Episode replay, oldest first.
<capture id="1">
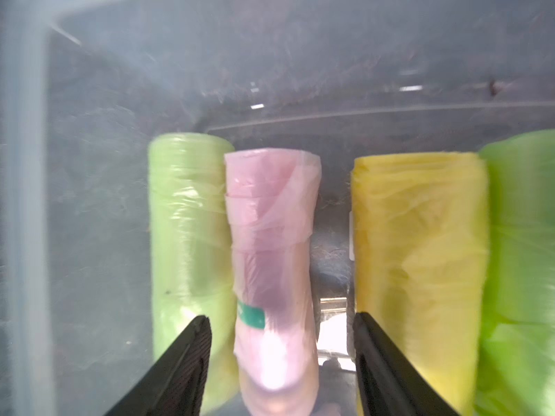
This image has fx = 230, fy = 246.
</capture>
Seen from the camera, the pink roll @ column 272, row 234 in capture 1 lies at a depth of 11.1 centimetres.
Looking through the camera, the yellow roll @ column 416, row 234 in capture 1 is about 10.0 centimetres away.
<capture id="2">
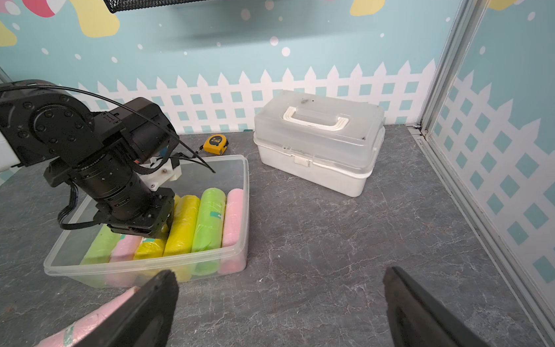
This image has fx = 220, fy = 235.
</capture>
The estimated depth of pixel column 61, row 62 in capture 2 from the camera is 59.7 centimetres.
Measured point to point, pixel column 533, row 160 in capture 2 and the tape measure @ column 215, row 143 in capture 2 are 64.1 centimetres apart.
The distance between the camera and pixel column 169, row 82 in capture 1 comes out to 17.4 centimetres.
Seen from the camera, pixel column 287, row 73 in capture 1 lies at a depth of 15.6 centimetres.
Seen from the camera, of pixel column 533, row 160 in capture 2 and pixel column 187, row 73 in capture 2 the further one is pixel column 187, row 73 in capture 2.
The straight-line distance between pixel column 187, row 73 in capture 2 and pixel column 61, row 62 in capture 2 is 34.9 centimetres.
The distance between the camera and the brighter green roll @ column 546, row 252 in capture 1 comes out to 9.5 centimetres.
